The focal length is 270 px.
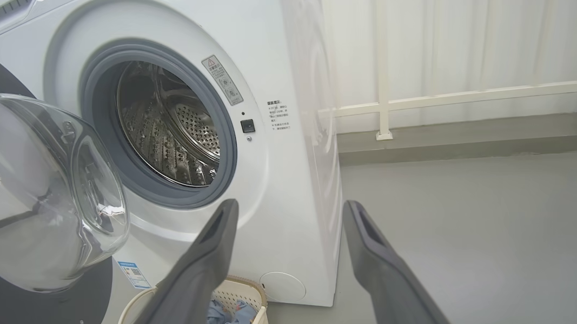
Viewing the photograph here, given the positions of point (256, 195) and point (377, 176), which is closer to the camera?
point (256, 195)

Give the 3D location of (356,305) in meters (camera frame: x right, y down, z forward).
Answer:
(0.153, 0.327, 0.603)

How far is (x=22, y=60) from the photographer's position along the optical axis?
1.506ft

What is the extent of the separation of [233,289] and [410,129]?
105.6cm

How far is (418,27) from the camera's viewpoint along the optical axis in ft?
3.377

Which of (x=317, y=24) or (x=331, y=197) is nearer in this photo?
(x=317, y=24)

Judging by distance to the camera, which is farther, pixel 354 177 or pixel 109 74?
pixel 354 177

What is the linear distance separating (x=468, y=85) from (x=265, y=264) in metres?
1.074

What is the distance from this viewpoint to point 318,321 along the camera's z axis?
0.583 m

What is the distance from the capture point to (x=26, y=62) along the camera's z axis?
1.509 feet

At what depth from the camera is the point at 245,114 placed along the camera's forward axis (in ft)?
1.418

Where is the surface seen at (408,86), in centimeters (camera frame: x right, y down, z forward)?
(50.4, -31.9, 113.9)

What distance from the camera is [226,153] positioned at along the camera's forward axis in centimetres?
47.0

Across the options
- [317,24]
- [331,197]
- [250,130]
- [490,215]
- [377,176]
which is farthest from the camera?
[377,176]

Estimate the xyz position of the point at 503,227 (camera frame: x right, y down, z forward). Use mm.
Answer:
(602, 183, 743)

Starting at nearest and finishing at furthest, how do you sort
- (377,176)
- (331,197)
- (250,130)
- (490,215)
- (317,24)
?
(250,130), (317,24), (331,197), (490,215), (377,176)

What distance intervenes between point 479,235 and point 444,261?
15.1 cm

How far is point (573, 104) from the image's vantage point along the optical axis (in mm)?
1061

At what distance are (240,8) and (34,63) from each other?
0.418 meters

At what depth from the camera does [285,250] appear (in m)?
0.530

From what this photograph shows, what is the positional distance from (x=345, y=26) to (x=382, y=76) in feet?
0.811

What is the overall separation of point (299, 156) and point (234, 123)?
0.123 metres

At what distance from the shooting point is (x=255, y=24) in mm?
351
